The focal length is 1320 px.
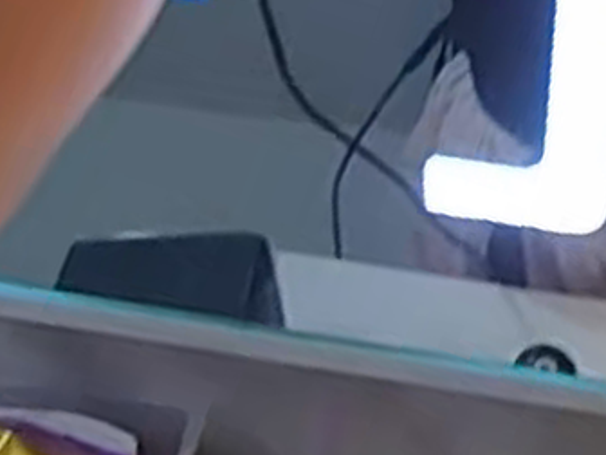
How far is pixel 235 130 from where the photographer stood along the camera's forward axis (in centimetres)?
114.9

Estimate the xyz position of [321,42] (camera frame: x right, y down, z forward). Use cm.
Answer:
(1.5, -14.9, 105.7)

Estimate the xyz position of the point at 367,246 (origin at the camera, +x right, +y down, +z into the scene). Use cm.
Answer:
(6.0, 1.7, 122.4)

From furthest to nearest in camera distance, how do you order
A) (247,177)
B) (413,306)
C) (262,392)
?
(247,177) → (413,306) → (262,392)

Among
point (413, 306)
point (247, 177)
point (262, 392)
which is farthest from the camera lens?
point (247, 177)

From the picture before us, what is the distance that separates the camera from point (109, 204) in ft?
3.636

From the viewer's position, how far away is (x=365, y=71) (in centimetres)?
108.0

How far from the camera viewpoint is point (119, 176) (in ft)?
3.661

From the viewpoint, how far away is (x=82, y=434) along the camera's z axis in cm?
76.7

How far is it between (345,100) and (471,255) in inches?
6.46

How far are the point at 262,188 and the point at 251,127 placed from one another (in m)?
0.060

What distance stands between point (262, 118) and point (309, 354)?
0.626 m

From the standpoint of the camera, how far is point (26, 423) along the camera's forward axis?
773 mm

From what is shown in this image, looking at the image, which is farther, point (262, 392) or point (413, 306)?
point (413, 306)

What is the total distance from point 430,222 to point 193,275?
20.0cm

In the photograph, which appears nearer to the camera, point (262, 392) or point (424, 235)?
point (262, 392)

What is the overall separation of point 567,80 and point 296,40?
649 mm

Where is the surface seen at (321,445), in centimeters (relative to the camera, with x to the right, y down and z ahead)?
(1.1, 12.2, 75.9)

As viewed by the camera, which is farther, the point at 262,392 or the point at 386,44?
the point at 386,44

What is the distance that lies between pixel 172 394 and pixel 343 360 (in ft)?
0.866

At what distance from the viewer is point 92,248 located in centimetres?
102.0

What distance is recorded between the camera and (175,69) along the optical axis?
109.3 centimetres

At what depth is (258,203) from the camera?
3.882 feet
